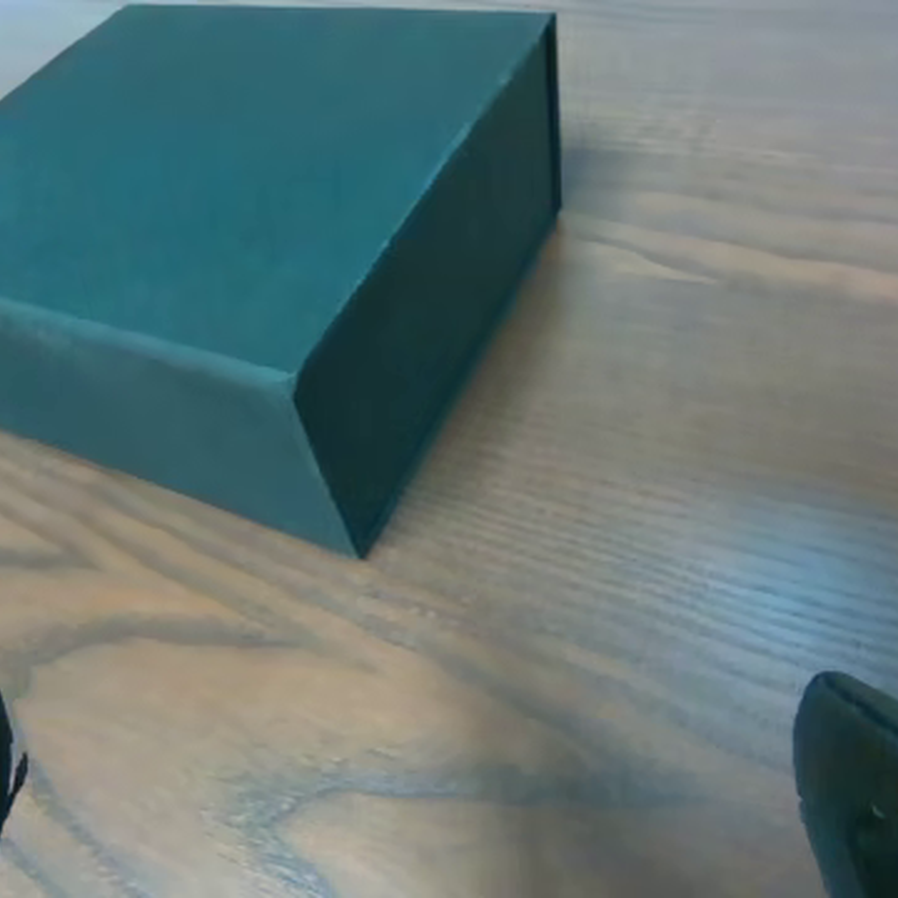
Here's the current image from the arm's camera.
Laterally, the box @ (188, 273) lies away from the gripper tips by six centimetres left.
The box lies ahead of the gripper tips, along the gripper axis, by fifteen centimetres.
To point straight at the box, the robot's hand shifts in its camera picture up.
